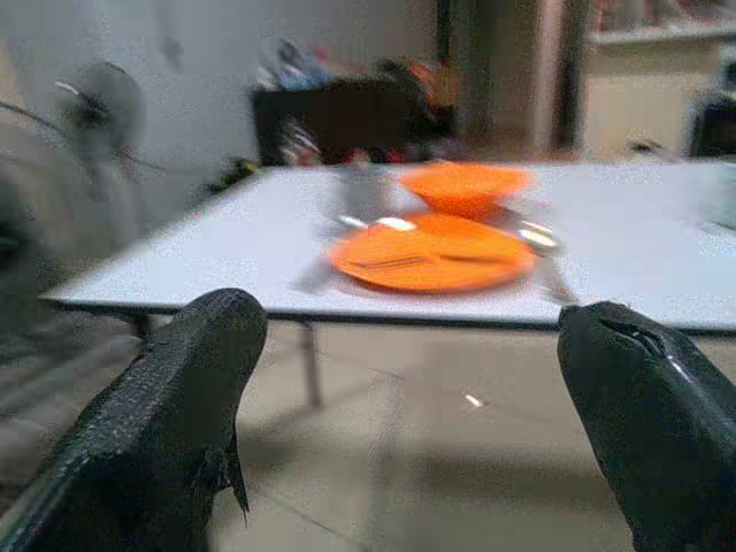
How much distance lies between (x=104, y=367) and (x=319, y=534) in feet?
1.82

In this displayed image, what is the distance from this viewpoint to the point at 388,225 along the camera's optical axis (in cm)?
65.0

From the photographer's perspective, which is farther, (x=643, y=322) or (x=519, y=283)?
(x=519, y=283)

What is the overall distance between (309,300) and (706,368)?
0.44 m

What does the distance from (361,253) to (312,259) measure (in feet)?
0.23

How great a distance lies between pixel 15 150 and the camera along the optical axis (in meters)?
0.81

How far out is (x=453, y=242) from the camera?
0.60 metres

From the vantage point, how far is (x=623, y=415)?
0.251 feet

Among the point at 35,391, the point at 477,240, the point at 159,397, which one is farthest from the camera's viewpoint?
the point at 35,391

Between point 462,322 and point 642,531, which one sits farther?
point 462,322

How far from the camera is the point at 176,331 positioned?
7.6 cm

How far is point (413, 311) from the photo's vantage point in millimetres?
459

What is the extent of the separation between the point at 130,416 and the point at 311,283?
1.559 ft

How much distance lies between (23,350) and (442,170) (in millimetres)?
883

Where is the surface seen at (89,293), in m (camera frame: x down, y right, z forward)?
(0.021, -0.336, 0.555)

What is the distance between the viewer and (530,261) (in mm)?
534

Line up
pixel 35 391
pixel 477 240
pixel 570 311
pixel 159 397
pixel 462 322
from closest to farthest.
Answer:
pixel 159 397 → pixel 570 311 → pixel 462 322 → pixel 477 240 → pixel 35 391

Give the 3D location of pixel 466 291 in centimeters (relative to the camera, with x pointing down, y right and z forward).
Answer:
(1.6, 9.9, 48.7)

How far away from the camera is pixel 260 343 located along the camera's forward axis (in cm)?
10.0

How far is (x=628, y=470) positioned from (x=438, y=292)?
16.31 inches

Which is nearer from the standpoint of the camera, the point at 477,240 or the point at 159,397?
the point at 159,397

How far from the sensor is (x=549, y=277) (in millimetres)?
504

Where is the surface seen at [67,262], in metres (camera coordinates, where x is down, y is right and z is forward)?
(-0.025, -0.566, 0.866)
